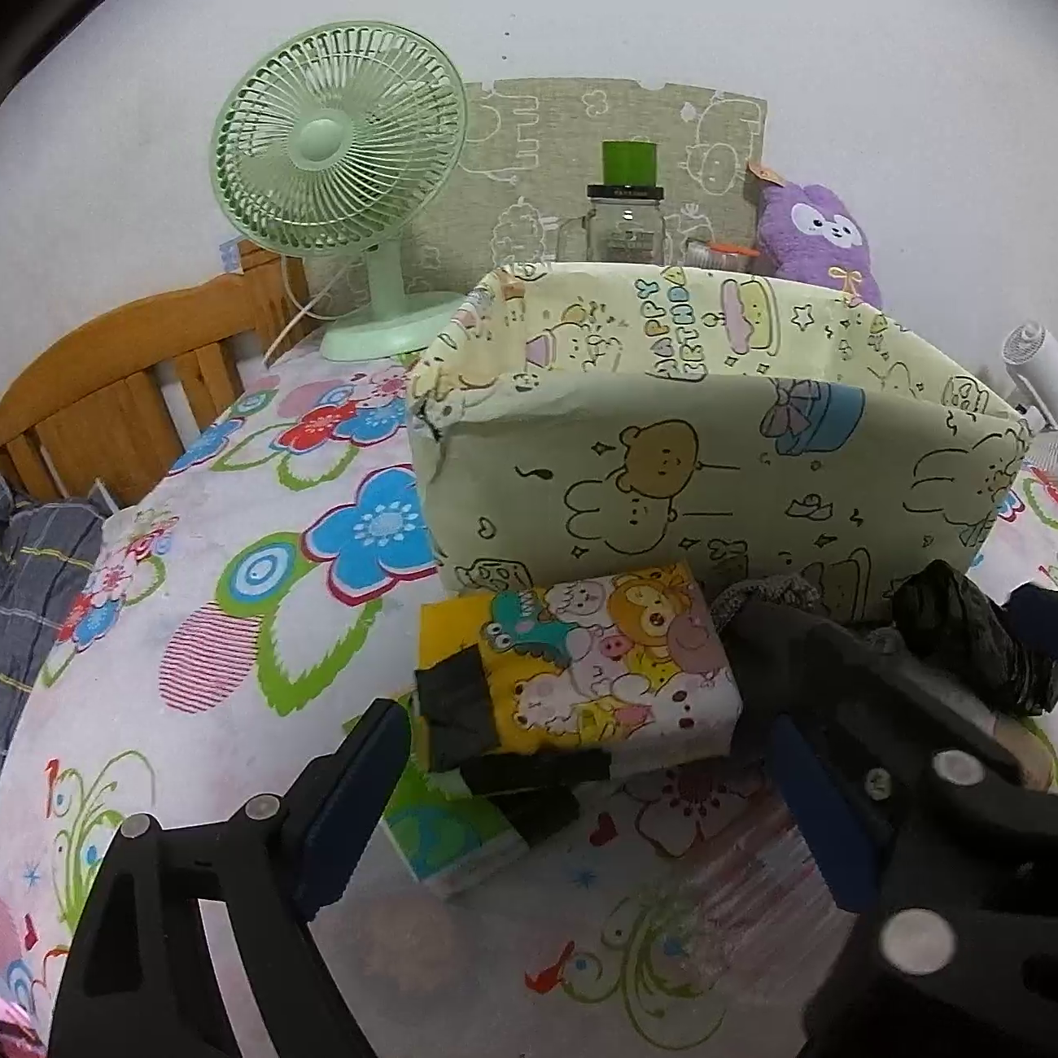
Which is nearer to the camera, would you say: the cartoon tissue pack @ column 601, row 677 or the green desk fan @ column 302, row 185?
The cartoon tissue pack is closest.
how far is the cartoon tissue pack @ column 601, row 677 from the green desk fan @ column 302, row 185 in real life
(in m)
Estimated: 0.406 metres.
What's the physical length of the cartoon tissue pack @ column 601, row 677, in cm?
I'd put the cartoon tissue pack @ column 601, row 677 at 7.3 centimetres.
